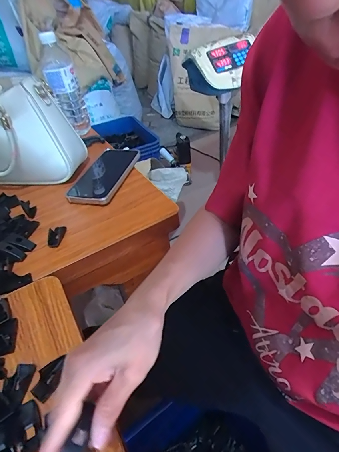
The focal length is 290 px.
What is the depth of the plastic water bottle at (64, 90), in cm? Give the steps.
Edge pixels: (49, 30), (82, 137)
True size ≈ 25.3 cm
Apparent size = √((82 − 49)² + (137 − 30)²) = 112 px
Distance = focal length × true size ÷ apparent size = 290 × 25.3 ÷ 112 = 65.5 cm
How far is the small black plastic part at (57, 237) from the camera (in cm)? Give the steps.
Edge pixels: (56, 227), (56, 247)
True size ≈ 3.1 cm
Apparent size = 247 − 227 = 20 px
Distance = focal length × true size ÷ apparent size = 290 × 3.1 ÷ 20 = 45.0 cm
